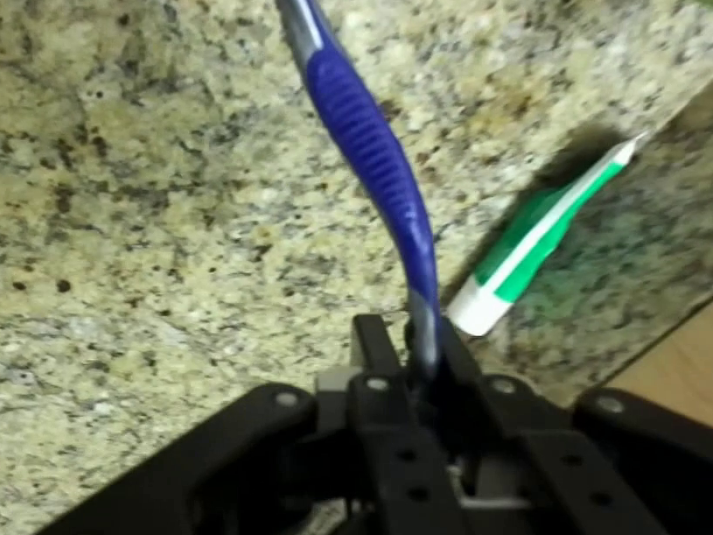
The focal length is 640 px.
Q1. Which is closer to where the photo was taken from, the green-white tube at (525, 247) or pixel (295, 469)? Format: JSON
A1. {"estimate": "pixel (295, 469)"}

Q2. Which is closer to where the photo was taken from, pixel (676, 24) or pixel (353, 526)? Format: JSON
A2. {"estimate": "pixel (353, 526)"}

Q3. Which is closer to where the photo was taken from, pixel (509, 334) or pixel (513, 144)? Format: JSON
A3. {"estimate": "pixel (513, 144)"}

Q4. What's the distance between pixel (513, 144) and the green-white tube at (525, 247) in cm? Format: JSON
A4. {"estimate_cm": 4.7}

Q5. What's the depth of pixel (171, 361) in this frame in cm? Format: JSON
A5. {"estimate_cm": 30.4}

